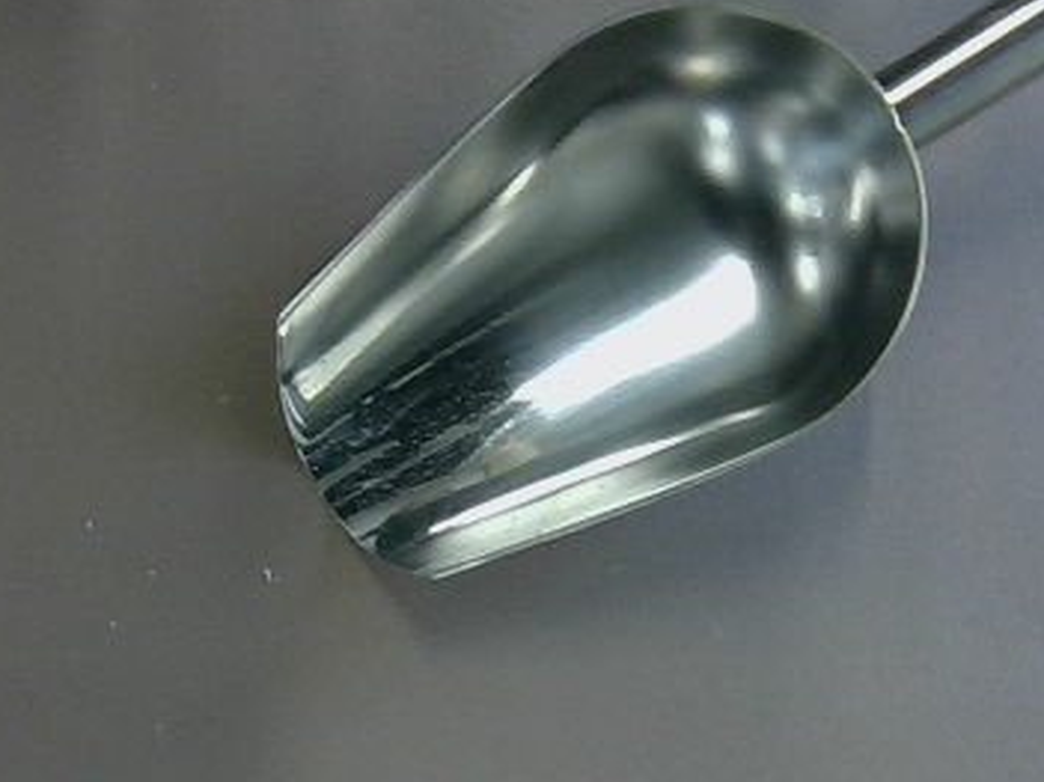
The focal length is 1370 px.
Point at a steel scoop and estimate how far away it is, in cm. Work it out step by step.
Pixel: (608, 283)
Endpoints: (669, 7), (906, 312)
Span in the image = sqrt((906 - 669)^2 + (312 - 7)^2) = 386 px
Physical span: about 8.2 cm
Depth = focal length * physical span / span in the image = 1370 * 8.2 / 386 = 29.1 cm
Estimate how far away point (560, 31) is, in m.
0.334
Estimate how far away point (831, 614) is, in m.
0.329
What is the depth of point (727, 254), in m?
0.306
